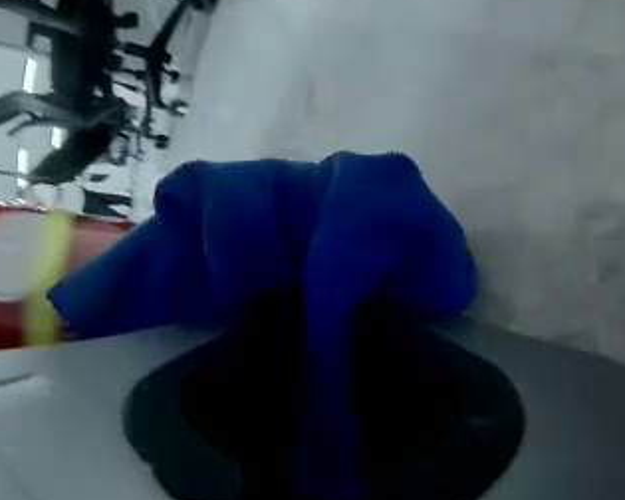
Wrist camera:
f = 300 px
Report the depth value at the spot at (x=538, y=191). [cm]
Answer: approximately 8.4 centimetres
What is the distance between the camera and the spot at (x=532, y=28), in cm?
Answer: approximately 7.3 centimetres
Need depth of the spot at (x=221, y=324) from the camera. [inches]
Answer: approximately 3.3 inches
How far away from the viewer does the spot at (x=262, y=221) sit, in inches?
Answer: approximately 4.1 inches
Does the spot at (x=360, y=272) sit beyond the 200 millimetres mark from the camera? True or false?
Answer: false
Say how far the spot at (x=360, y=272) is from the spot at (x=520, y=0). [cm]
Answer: approximately 12.1 centimetres
